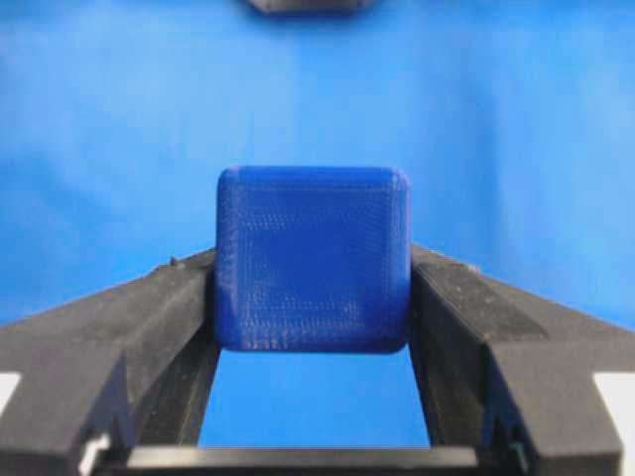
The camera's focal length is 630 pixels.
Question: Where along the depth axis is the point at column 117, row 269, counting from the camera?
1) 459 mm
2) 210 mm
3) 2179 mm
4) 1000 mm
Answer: 1

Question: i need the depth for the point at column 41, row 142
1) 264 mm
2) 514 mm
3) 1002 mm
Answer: 2

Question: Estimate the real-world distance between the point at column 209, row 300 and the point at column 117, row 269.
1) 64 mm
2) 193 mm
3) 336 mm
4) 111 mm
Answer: 3

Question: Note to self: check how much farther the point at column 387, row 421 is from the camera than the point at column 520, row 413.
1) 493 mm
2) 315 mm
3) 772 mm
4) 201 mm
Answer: 2

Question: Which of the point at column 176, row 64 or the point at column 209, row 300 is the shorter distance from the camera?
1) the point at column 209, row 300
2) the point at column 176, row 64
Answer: 1

